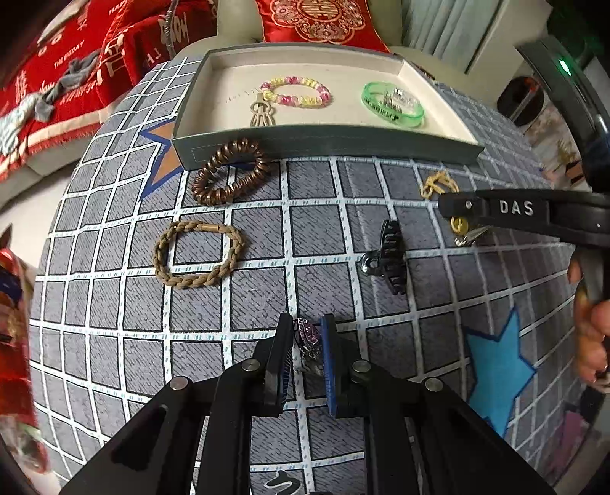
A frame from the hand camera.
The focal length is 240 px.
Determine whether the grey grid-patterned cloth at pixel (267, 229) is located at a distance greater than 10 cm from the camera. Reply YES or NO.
YES

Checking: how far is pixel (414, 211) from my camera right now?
16.0 cm

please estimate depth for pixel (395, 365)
12.0 cm

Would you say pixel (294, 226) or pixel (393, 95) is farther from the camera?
pixel (393, 95)

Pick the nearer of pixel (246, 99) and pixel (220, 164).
pixel (220, 164)

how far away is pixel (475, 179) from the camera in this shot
18.8 cm

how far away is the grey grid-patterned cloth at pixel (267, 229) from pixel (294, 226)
1.7 cm

